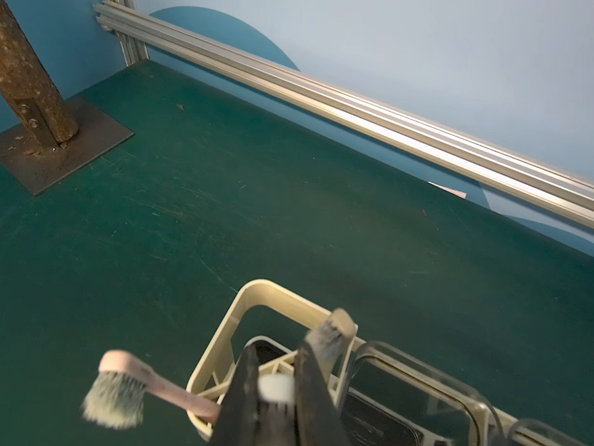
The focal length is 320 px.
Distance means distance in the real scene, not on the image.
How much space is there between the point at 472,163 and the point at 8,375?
19.11 inches

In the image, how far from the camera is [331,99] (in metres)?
0.406

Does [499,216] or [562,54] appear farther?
[499,216]

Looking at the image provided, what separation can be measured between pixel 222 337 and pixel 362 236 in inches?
9.06

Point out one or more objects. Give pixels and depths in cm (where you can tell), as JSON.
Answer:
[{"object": "pink toothbrush", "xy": [169, 390]}, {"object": "white toothbrush", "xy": [275, 390], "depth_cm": 8.3}]

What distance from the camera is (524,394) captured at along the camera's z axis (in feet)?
1.010

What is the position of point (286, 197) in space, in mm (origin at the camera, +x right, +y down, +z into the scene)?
(-15, -33, 409)

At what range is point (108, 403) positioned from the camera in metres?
0.097

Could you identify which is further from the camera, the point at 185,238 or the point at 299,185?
the point at 299,185

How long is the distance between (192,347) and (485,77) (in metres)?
0.394

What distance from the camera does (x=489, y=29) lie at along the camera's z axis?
0.322 meters

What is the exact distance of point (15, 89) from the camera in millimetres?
330

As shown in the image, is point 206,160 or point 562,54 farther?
point 206,160

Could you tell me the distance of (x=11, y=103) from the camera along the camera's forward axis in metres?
0.341

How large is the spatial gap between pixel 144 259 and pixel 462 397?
0.296 metres

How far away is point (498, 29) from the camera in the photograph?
0.319 meters

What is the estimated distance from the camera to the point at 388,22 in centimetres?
36.1

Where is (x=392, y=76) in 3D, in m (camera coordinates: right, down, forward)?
(0.119, -0.174, 0.397)
